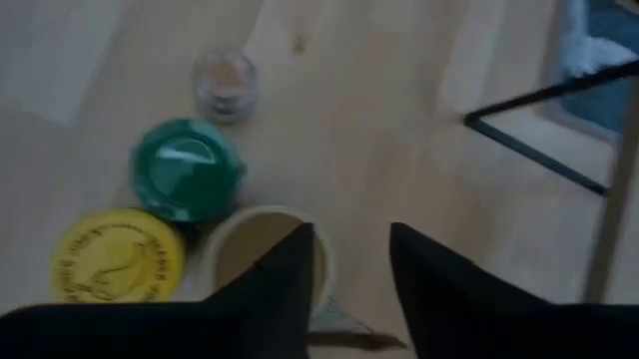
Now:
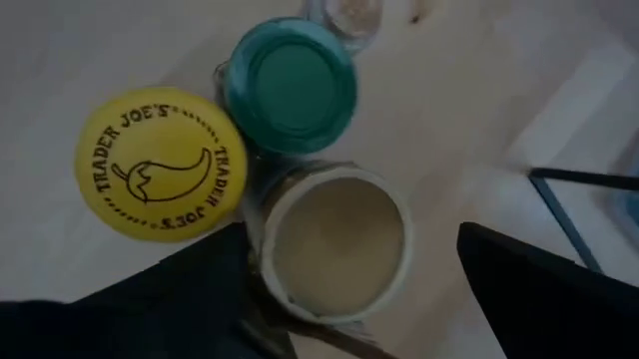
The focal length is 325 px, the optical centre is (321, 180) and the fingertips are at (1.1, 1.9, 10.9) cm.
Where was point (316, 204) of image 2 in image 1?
[239, 245]
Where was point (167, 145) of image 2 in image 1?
[110, 254]
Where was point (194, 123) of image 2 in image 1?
[123, 230]
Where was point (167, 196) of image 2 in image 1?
[125, 289]
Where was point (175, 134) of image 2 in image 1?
[113, 244]
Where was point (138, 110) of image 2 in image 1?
[79, 240]
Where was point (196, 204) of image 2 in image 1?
[149, 285]
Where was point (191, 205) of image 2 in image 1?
[145, 287]
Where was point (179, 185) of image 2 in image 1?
[131, 278]
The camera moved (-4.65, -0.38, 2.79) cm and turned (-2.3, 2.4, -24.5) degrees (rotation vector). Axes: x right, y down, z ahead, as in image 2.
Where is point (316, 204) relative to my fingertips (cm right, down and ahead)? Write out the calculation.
In image 1: (239, 245)
Lens distortion: small
Corrected for the turn = (239, 245) rotated by (2.3, -2.4, 24.5) degrees = (208, 190)
Parallax in x = 208 − 316 = -108 px
Pixels from centre = 208 − 321 = -113 px
Depth = (focal length × move right − pixels from centre × move ahead) / parallax = (325 × (-4.65) − (-113) × 2.79) / (-108) = (-1511.25 − (-315.27)) / (-108) = -1195.98 / (-108) = 11.1 cm
Right of the camera = (x − centre x) × depth / focal length = (316 − 321) × 11.1 / 325 = -0.2 cm
Down from the camera = (y − centre y) × depth / focal length = (204 − 180) × 11.1 / 325 = 0.8 cm
Offset = (right, down, depth) − fingertips = (-0.2, 0.8, 11.1) − (1.1, 1.9, 10.9) = (-1.3, -1.1, 0.2) cm
Between the fingers? maybe
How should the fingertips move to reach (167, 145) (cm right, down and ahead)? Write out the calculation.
In image 1: (110, 254)
Lens distortion: small
Corrected for the turn = (110, 254) rotated by (2.3, -2.4, 24.5) degrees = (82, 144)
Parallax in x = 82 − 167 = -85 px
Pixels from centre = 82 − 321 = -239 px
Depth = (focal length × move right − pixels from centre × move ahead) / parallax = (325 × (-4.65) − (-239) × 2.79) / (-85) = (-1511.25 − (-666.81)) / (-85) = -844.44 / (-85) = 9.9 cm
Right of the camera = (x − centre x) × depth / focal length = (167 − 321) × 9.9 / 325 = -4.7 cm
Down from the camera = (y − centre y) × depth / focal length = (145 − 180) × 9.9 / 325 = -1.1 cm
Offset = (right, down, depth) − fingertips = (-4.7, -1.1, 9.9) − (1.1, 1.9, 10.9) = (-5.8, -3.0, -1.0) cm
Between the fingers? no
